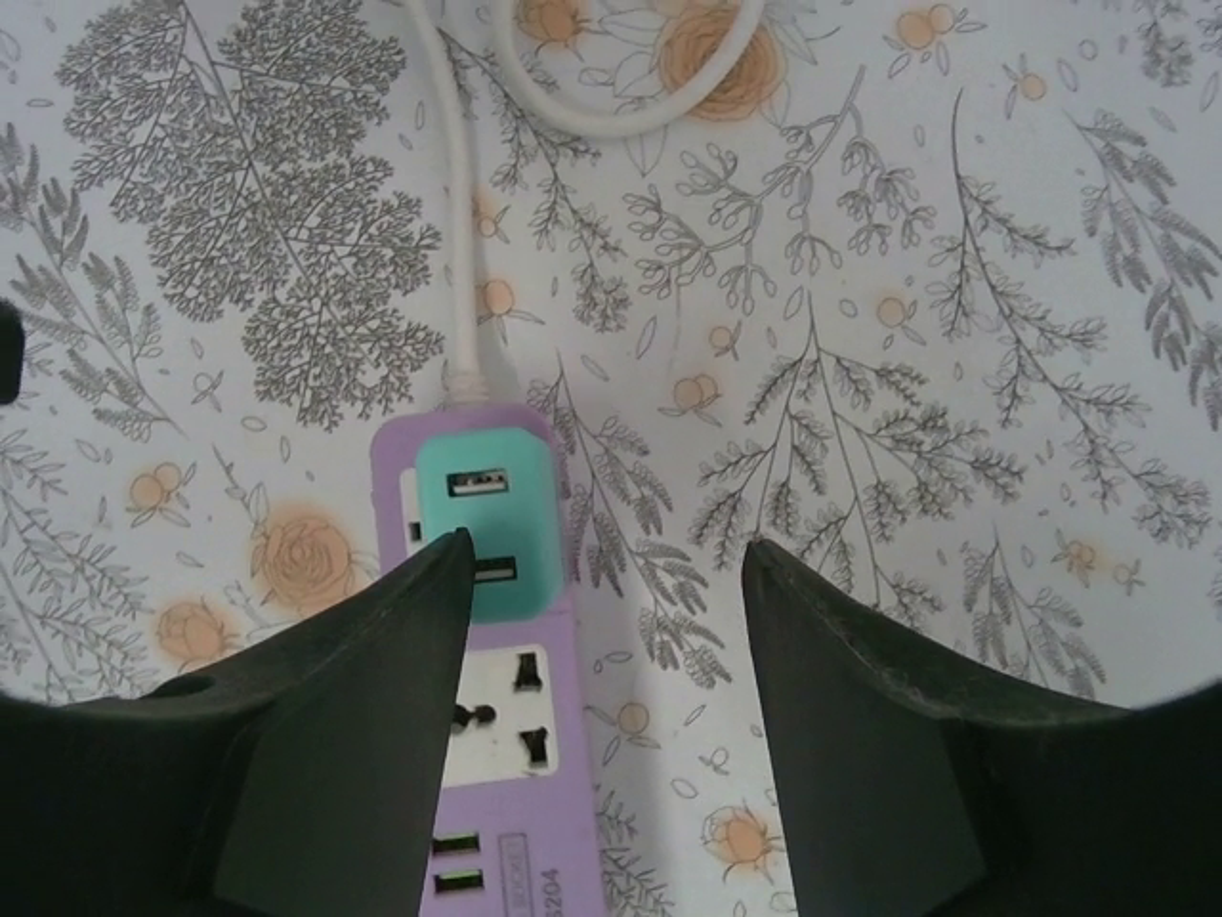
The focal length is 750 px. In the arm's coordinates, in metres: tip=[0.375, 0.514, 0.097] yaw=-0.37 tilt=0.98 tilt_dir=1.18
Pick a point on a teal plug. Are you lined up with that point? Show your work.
Teal plug: at (487, 522)
Going straight down, the gripper lands at: (600, 546)
Gap right in the image ≈ -0.024 m
Gap up in the image ≈ 0.006 m
Image right, in the arm's axes = (cos(yaw), sin(yaw)) = (cos(-0.37), sin(-0.37)) = (0.932, -0.362)
Image up, in the arm's axes = (-sin(yaw), cos(yaw)) = (0.362, 0.932)
Move = gap right · image right + gap up · image up = -0.024 · (0.932, -0.362) + 0.006 · (0.362, 0.932) = (-0.020, 0.014) m
Goal = tip + move = (0.375, 0.514) + (-0.020, 0.014) = (0.355, 0.528) m
Length of the move = √((-0.020)² + 0.014²) = 0.024 m
Lined up (within 0.02 m)? 0.024 ≥ 0.02, so no
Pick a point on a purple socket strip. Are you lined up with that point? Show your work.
Purple socket strip: at (491, 734)
Going straight down, the gripper lands at: (600, 546)
Gap right in the image ≈ -0.029 m
Gap up in the image ≈ -0.048 m
Image right, in the arm's axes = (cos(yaw), sin(yaw)) = (cos(-0.37), sin(-0.37)) = (0.932, -0.362)
Image up, in the arm's axes = (-sin(yaw), cos(yaw)) = (0.362, 0.932)
Move = gap right · image right + gap up · image up = -0.029 · (0.932, -0.362) + (-0.048) · (0.362, 0.932) = (-0.044, -0.034) m
Goal = tip + move = (0.375, 0.514) + (-0.044, -0.034) = (0.331, 0.480) m
Length of the move = √((-0.044)² + (-0.034)²) = 0.056 m
Lined up (within 0.02 m)? 0.056 ≥ 0.02, so no
